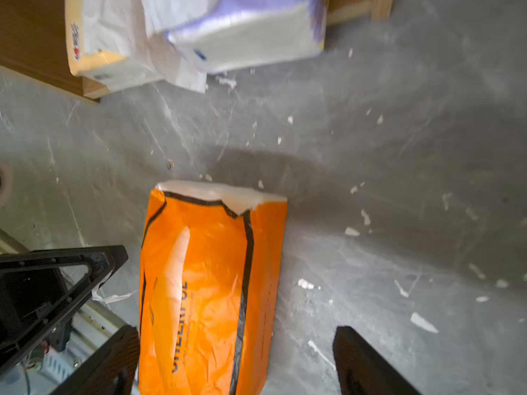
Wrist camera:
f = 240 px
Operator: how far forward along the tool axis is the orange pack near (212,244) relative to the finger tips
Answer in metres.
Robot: About 0.049 m along the axis.
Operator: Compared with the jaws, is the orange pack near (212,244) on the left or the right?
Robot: Easy: left.
